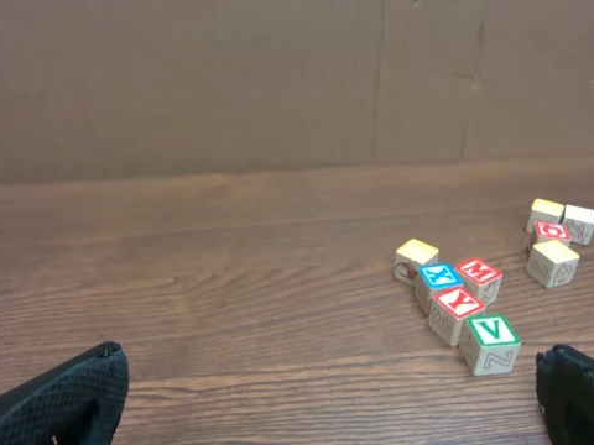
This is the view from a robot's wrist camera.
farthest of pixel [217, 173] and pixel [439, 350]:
pixel [217, 173]
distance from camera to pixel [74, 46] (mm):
535
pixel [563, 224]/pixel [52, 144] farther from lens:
pixel [52, 144]
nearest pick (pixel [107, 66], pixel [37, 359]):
pixel [37, 359]
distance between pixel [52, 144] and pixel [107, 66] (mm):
142
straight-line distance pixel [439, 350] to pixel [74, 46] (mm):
560
